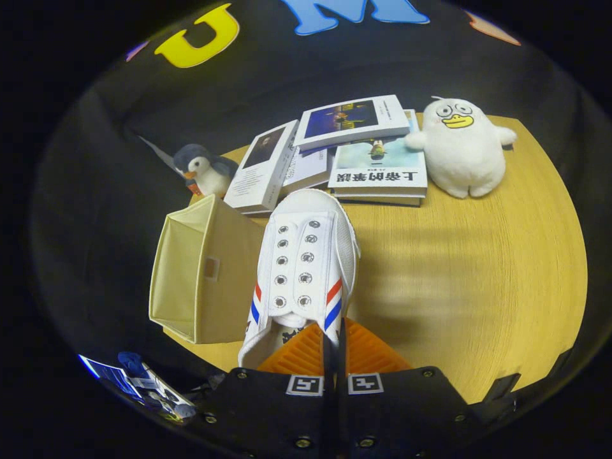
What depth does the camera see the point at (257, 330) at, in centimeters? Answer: 12.3 centimeters
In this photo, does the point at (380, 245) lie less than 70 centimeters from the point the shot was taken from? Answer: Yes
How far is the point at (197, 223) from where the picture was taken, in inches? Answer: 16.6 inches
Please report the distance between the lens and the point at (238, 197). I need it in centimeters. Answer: 45.6 centimeters
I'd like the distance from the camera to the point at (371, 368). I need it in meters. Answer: 0.074 meters
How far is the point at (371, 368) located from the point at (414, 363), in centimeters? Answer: 27.3 centimeters
